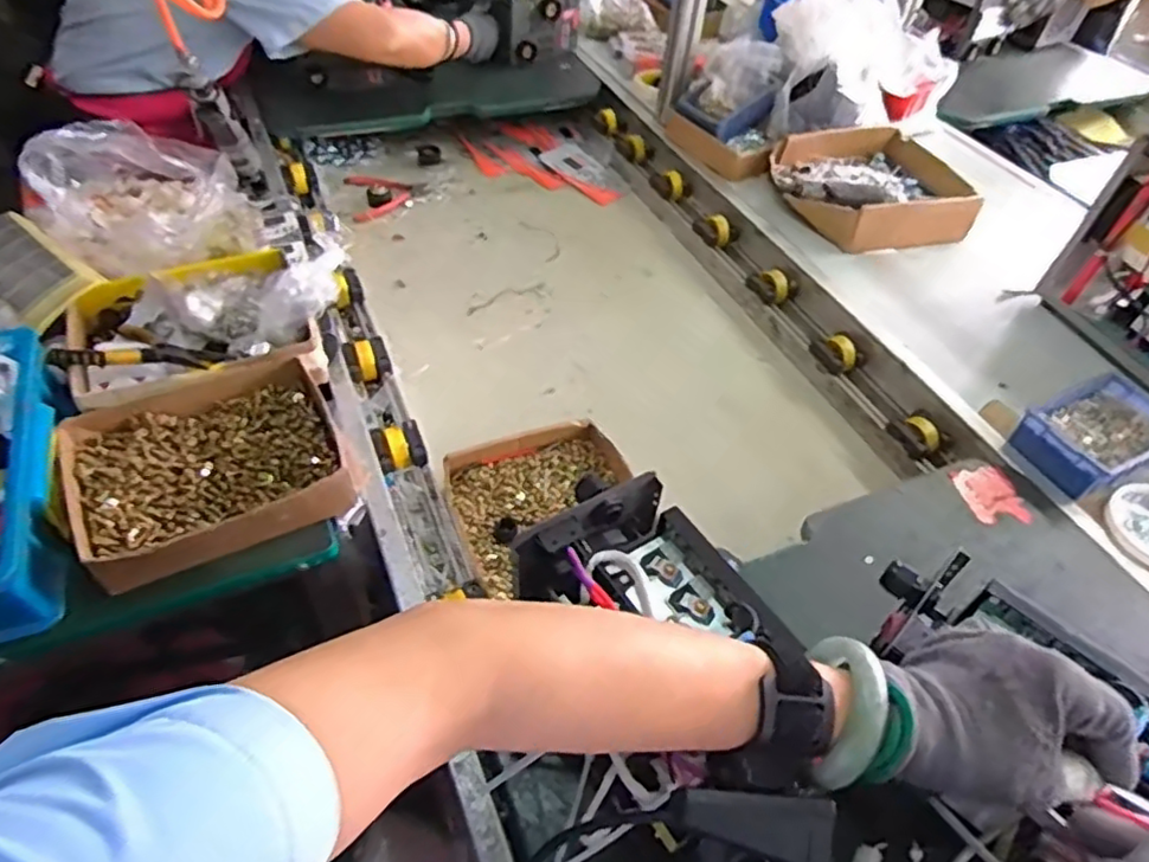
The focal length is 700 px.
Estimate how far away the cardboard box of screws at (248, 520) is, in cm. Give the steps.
Opposite edges: (67, 520), (335, 425)
Real size ≈ 25.7 cm
Size in the image = √((335 − 67)² + (520 − 425)²) = 284 px
Distance from the camera = focal length × real size ÷ size in the image = 700 × 25.7 ÷ 284 = 63.3 cm
